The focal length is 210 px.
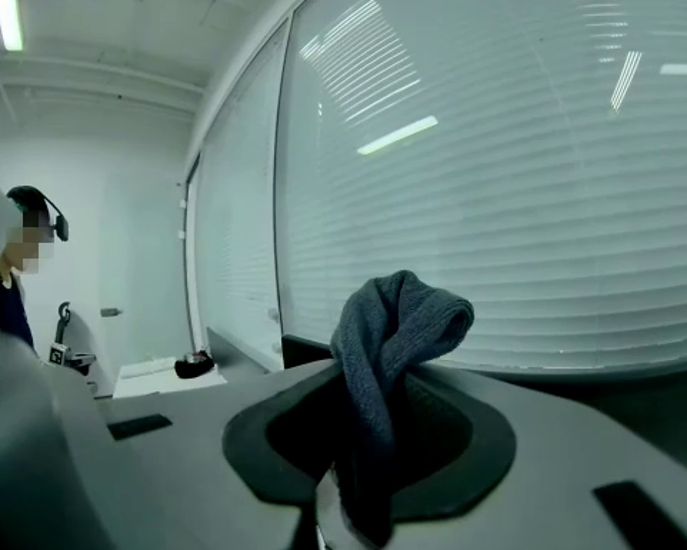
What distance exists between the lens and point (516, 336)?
8.86 inches

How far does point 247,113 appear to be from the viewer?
0.79 meters

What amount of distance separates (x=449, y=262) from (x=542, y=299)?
0.13m

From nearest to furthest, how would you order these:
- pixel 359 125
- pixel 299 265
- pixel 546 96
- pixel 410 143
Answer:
pixel 546 96
pixel 410 143
pixel 359 125
pixel 299 265

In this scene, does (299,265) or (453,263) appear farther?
(299,265)

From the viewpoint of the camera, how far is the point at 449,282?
285 mm

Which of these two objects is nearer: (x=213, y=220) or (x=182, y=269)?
(x=213, y=220)

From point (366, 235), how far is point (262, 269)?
1.360 feet

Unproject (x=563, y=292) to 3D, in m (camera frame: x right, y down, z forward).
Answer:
(0.259, 0.028, 0.181)

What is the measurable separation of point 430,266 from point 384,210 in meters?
0.12

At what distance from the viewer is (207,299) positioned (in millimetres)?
1263

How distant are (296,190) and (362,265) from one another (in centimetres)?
28.9

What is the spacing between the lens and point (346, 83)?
390 mm

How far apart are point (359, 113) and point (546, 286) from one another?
0.45 metres

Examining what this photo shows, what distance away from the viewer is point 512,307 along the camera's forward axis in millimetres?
227

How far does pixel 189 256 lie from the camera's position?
6.491 feet

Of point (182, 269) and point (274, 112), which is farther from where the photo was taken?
point (182, 269)

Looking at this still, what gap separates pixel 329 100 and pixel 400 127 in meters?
0.25

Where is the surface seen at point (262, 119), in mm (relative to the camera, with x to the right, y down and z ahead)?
(-325, -574, 676)

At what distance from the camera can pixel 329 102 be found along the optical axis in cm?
43.1

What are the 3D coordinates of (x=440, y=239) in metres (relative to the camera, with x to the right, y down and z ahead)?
(0.141, -0.051, 0.289)

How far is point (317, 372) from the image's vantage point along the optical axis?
0.09 metres

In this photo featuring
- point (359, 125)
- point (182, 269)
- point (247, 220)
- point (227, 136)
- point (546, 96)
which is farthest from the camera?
point (182, 269)
